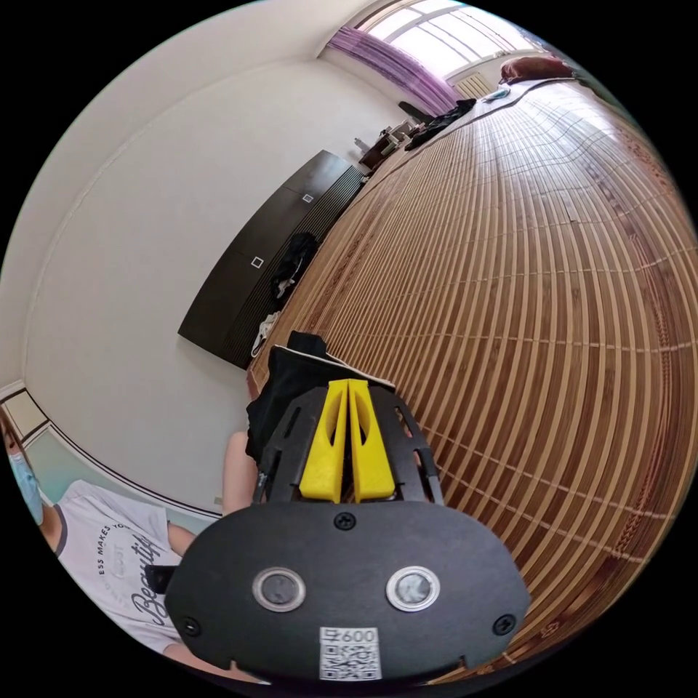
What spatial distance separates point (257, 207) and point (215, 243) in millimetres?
550

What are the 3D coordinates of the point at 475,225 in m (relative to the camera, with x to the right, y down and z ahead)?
(0.188, -0.198, 0.224)

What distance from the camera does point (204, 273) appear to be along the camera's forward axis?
4.840ft

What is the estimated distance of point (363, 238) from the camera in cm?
60.3

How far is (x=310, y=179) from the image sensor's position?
170.6 centimetres

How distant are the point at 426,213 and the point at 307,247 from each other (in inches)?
44.16

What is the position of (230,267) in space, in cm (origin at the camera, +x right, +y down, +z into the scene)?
(-105.5, -85.4, 155.9)

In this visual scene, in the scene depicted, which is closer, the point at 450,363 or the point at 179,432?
the point at 450,363

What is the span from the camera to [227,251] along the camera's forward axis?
1530 millimetres

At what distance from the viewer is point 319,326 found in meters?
0.541

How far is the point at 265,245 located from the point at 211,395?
1.496m

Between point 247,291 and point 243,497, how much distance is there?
1624 millimetres

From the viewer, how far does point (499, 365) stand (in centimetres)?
14.7

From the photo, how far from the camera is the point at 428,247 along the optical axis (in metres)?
0.302

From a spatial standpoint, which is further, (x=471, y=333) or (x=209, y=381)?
(x=209, y=381)

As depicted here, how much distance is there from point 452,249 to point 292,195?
2232 mm

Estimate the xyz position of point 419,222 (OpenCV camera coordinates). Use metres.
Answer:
(0.156, -0.299, 0.363)

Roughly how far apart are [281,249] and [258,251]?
215mm

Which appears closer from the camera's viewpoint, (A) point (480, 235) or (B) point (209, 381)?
(A) point (480, 235)

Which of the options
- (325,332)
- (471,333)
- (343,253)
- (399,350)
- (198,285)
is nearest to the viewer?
(471,333)

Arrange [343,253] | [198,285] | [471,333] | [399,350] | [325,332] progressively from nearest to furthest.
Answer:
1. [471,333]
2. [399,350]
3. [325,332]
4. [343,253]
5. [198,285]

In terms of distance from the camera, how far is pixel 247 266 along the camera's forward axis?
5.292 feet

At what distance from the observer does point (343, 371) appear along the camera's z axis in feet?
0.924
